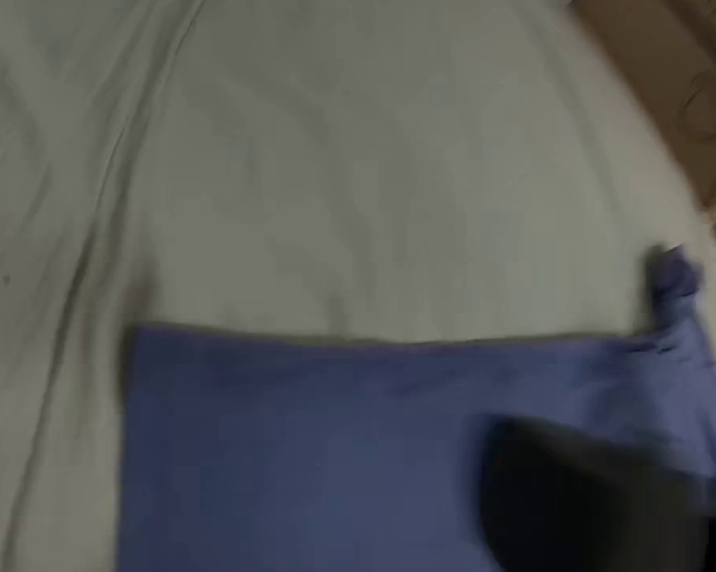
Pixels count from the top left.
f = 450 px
Seen from the camera, the surface at column 386, row 492 lies at a depth of 20.5 cm.
The depth of the surface at column 387, row 197 exceeds that of the surface at column 403, row 475 by 8.8 cm.
The distance from the surface at column 451, row 473 to the surface at column 311, row 59 is 30.8 cm.
The camera is separated from the surface at column 311, row 59 by 33.1 cm.
Relative to the camera, the surface at column 452, row 313 sits at a depth of 28.2 cm.
Straight-line distance, the surface at column 387, row 197 to the surface at column 403, row 475: 17.2 cm.
The distance between the lens and the surface at column 451, row 473 is 22.2 cm.
Going straight from the surface at column 386, row 492 to the surface at column 588, row 361 covers 19.8 cm.
